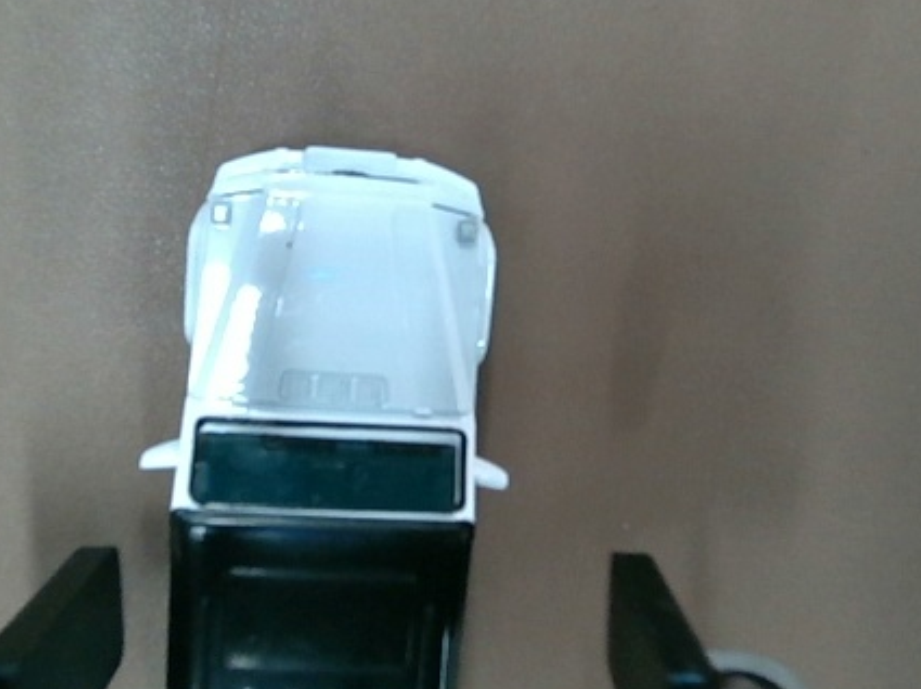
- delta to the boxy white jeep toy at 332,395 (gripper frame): 4 millimeters left; 44 millimeters up; 27 millimeters back
